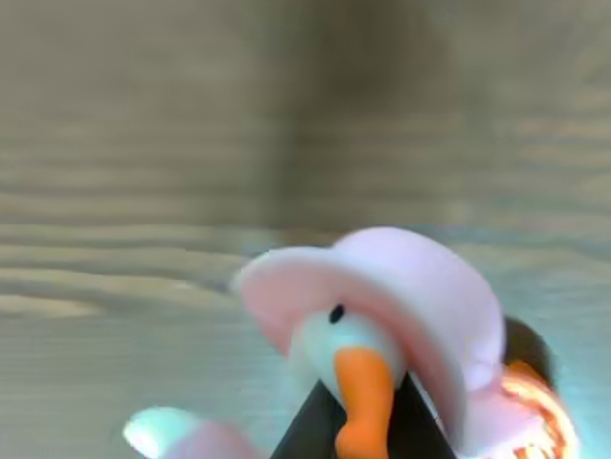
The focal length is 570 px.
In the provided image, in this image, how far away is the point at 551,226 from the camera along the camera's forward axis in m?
0.205

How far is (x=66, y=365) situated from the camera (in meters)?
0.250

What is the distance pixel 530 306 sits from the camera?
212mm

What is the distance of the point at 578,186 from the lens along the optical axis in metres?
0.201

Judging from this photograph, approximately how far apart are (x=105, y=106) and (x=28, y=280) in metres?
0.081

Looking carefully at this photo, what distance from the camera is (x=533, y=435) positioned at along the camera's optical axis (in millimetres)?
197

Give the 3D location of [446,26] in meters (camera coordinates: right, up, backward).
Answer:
(0.052, 0.074, -0.200)

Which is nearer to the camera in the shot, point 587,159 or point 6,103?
point 587,159

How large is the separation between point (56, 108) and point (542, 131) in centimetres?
19.0

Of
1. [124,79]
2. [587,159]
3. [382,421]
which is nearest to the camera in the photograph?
[382,421]

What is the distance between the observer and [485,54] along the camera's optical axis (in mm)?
199

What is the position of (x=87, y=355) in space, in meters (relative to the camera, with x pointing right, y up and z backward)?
(-0.091, -0.053, -0.247)

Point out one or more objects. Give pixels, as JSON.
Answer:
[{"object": "pink-hatted duck toy", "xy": [379, 308]}]

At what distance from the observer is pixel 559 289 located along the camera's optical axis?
20.8cm

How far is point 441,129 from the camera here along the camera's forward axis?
0.206 metres

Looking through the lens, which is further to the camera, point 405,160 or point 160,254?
point 160,254

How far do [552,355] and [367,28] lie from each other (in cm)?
14.4

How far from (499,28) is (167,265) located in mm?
158
